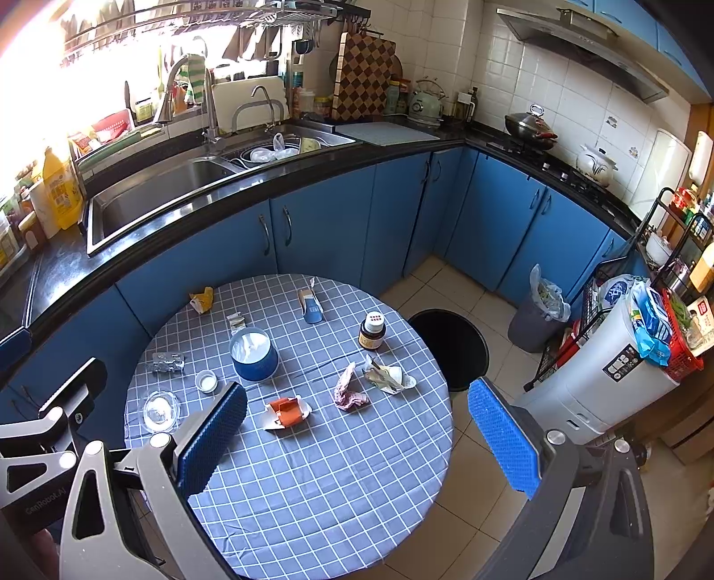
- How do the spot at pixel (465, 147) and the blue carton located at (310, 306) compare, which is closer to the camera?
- the blue carton located at (310, 306)
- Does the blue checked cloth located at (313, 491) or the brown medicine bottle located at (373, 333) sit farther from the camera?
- the brown medicine bottle
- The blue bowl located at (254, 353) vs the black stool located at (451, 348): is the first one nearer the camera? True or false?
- true
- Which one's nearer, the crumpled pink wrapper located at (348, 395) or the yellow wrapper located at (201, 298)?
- the crumpled pink wrapper
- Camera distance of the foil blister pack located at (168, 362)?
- around 40.9 cm
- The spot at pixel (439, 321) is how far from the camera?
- around 68.2 cm
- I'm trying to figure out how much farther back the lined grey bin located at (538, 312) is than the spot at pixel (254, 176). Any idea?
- around 54.4 cm
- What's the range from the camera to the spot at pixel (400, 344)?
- around 50.6 cm
